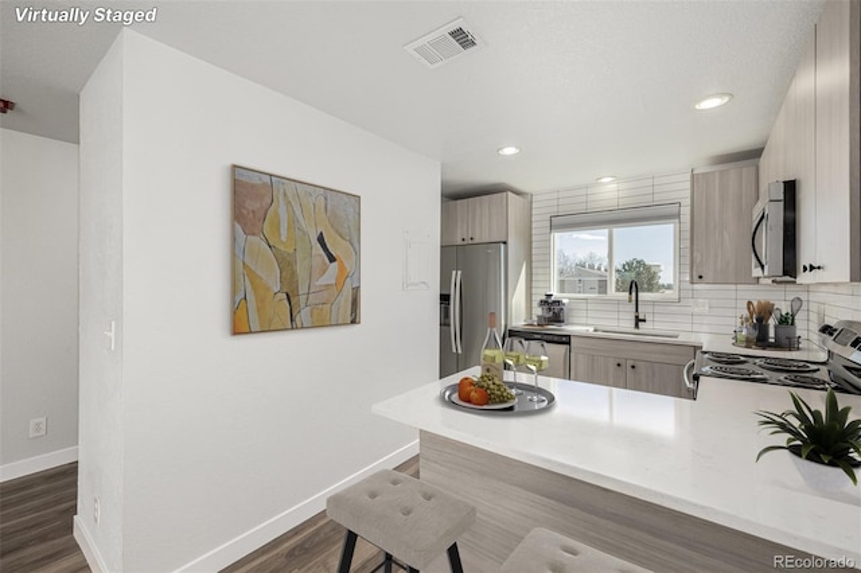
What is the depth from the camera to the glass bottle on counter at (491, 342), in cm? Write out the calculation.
Edge pixels: (492, 311), (492, 376)
True span across the view ≈ 25.2 cm
Span in the image = 376 - 311 = 65 px
Focal length ≈ 390 px
Distance = focal length · true span / span in the image = 390 · 25.2 / 65 = 151.2 cm
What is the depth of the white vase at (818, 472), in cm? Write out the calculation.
Edge pixels: (794, 467), (855, 486)
True span across the view ≈ 15.4 cm
Span in the image = √((855 - 794)² + (486 - 467)²) = 64 px
Distance = focal length · true span / span in the image = 390 · 15.4 / 64 = 93.8 cm
